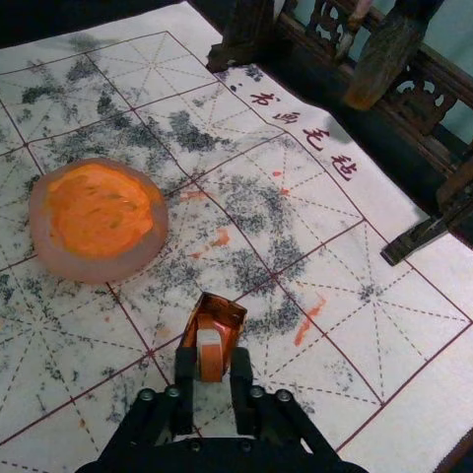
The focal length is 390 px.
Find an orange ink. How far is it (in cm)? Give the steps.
Position in the image: (99, 204)
Edges: (47, 190), (145, 233)
Size in the image = sqrt((145 - 47)^2 + (233 - 190)^2) = 107 px
Physical size: about 7.8 cm
Depth = focal length * physical size / size in the image = 390 * 7.8 / 107 = 28.4 cm
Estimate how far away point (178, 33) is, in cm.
42.3
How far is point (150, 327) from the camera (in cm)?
24.0
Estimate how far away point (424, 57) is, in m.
0.26
